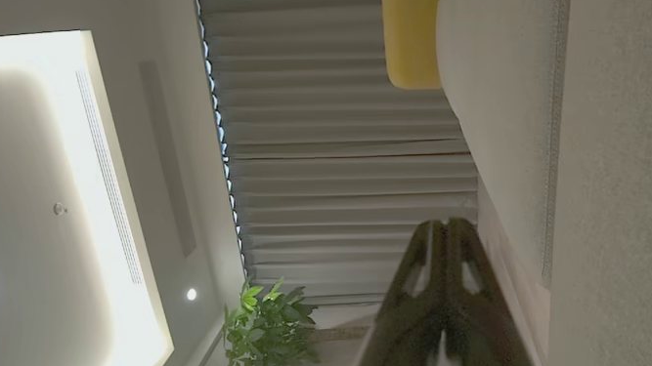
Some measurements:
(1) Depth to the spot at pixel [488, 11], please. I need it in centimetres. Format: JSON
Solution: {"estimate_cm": 78.9}
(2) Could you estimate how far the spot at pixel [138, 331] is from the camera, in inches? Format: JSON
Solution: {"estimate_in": 130.7}
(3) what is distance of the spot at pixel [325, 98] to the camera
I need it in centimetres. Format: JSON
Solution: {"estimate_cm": 372.2}
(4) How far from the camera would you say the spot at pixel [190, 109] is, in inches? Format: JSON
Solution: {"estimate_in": 152.6}
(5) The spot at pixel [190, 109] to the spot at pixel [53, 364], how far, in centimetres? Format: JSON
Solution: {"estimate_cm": 189.3}
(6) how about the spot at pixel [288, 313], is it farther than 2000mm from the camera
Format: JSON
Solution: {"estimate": true}
